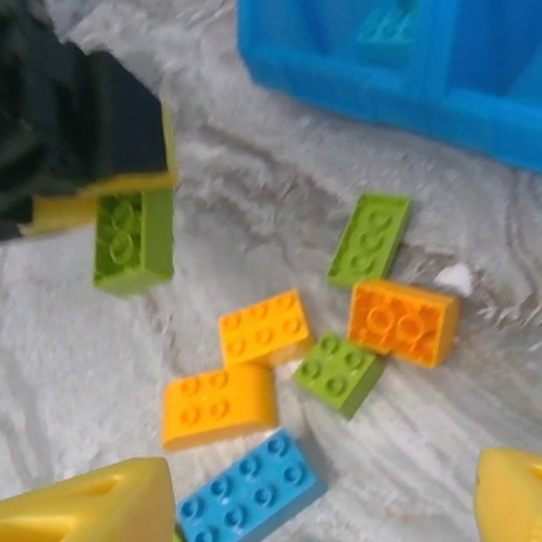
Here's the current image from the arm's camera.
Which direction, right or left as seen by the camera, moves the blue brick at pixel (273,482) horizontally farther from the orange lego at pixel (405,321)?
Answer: Left.
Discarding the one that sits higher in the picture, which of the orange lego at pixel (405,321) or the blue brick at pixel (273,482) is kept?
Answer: The blue brick.
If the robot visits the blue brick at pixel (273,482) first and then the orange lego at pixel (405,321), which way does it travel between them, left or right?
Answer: Right.
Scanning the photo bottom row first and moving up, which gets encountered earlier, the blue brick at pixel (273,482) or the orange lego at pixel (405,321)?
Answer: The blue brick.
